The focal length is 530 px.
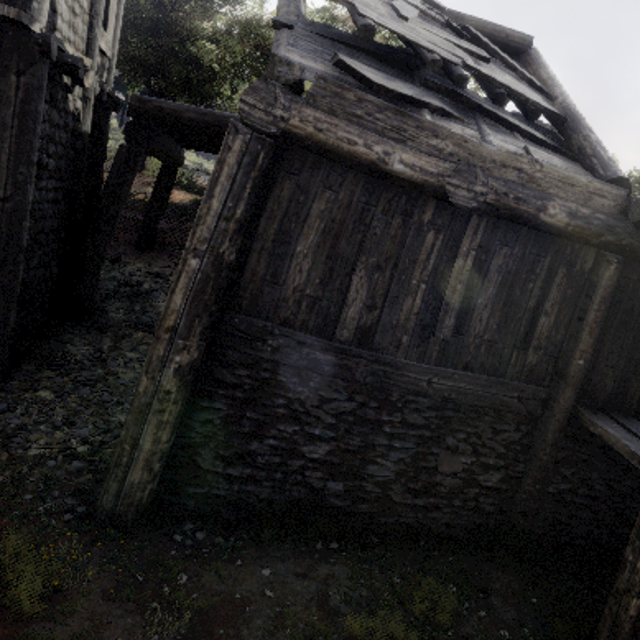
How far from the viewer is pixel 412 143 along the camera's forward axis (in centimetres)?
616

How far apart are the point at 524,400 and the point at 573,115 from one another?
465 cm

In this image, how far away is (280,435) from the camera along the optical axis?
259 inches

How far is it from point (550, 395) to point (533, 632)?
292 cm

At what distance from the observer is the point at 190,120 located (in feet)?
33.6

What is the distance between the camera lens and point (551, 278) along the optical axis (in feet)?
21.9

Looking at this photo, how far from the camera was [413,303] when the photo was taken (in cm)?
648

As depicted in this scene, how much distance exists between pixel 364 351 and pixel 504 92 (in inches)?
174

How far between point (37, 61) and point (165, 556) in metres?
6.47

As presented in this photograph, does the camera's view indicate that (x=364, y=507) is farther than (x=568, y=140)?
No

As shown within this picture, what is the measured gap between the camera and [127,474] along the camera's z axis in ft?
20.0

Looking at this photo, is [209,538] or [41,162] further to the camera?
[41,162]

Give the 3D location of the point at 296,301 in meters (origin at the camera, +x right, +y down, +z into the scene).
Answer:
(-0.23, -0.22, 6.34)

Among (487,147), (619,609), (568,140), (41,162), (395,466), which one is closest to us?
(619,609)

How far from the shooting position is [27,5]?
7.27 meters

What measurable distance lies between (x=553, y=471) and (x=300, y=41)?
6807 mm

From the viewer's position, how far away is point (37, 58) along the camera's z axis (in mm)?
7515

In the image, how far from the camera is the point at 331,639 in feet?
17.2

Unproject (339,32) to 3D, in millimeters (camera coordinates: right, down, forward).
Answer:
(330, -4177, 7667)

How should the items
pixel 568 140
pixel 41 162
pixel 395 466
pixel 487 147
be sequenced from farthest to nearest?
pixel 41 162 → pixel 568 140 → pixel 395 466 → pixel 487 147

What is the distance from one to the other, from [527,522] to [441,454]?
1726mm

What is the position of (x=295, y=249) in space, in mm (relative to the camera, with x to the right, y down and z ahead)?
(-247, -831, 6257)

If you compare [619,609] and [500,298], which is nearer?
[619,609]
